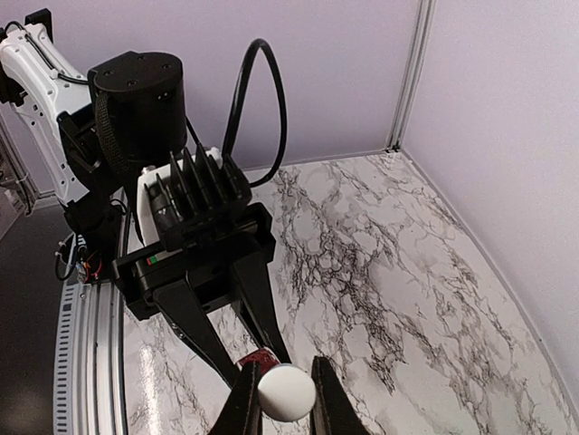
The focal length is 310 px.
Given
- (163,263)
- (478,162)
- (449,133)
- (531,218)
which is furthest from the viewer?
(449,133)

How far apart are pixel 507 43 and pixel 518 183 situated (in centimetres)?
27.1

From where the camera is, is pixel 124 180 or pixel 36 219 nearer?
pixel 124 180

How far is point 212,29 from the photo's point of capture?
1.760 feet

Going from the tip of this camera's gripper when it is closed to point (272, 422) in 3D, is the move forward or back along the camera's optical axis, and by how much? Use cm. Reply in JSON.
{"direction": "back", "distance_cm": 3.3}

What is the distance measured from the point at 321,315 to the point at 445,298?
23.3 cm

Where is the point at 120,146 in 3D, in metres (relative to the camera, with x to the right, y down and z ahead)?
(-0.097, -0.041, 0.169)

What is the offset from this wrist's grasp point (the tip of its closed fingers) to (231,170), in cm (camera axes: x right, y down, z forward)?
(-1.9, -6.7, 1.3)

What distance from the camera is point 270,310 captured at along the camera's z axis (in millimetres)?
163

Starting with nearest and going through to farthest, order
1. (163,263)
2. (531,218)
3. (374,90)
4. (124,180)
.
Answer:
(163,263) → (124,180) → (531,218) → (374,90)

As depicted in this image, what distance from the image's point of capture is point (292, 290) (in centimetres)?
51.2

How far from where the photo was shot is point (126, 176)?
0.614 feet

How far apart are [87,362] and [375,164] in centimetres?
75.8

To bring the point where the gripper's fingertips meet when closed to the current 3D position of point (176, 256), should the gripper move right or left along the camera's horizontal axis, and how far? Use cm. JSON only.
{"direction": "left", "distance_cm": 5.8}

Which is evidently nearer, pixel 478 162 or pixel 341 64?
pixel 478 162

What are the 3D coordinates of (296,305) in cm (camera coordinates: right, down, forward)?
(2.4, 14.6, 49.1)

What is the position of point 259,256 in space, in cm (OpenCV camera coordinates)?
(-1.2, 2.3, 17.2)

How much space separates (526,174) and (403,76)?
42.4 centimetres

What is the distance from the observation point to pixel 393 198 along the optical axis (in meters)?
0.680

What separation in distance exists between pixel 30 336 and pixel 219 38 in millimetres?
680

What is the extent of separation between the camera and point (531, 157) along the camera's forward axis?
0.438 metres

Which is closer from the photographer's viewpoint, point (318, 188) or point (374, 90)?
point (318, 188)

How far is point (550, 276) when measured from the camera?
0.420 meters

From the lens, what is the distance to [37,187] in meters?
0.637

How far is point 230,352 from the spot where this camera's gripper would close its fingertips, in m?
0.378

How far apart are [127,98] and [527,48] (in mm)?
620

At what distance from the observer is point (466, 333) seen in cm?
44.6
